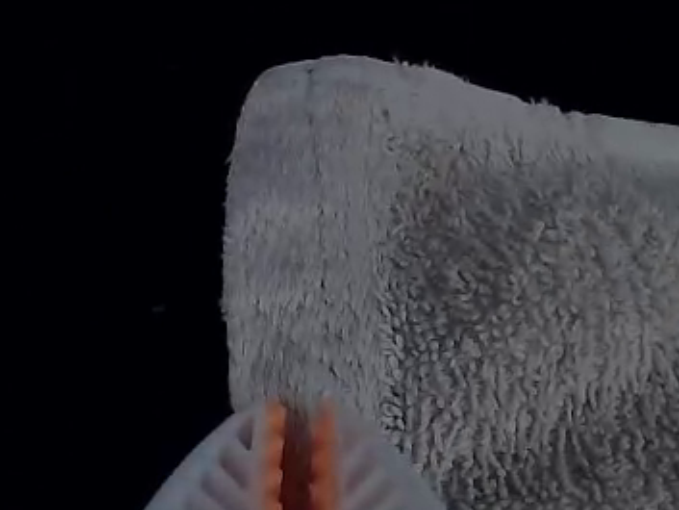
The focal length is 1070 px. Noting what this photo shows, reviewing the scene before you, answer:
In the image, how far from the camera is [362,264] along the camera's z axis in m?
0.160

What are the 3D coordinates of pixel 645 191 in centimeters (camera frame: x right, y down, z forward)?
(5.2, -1.1, 17.3)

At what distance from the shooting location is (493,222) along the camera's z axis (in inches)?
6.52

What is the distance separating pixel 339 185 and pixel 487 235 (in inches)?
0.96

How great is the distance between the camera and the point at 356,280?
16.0 cm

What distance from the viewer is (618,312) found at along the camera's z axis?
164mm

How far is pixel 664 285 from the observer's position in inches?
6.57

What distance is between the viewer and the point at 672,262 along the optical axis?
169 mm

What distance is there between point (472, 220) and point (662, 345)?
1.47 inches

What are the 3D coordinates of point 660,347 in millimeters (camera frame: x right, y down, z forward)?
(52, 15, 163)

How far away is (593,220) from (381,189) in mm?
36

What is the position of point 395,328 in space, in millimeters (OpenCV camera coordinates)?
(8, 11, 158)

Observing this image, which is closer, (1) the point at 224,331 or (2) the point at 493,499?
(2) the point at 493,499

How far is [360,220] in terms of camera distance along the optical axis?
16.2 cm

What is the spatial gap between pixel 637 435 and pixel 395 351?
0.041 metres

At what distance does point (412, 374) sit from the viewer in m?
0.156

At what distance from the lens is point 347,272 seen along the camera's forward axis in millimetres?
160

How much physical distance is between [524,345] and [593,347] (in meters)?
0.012
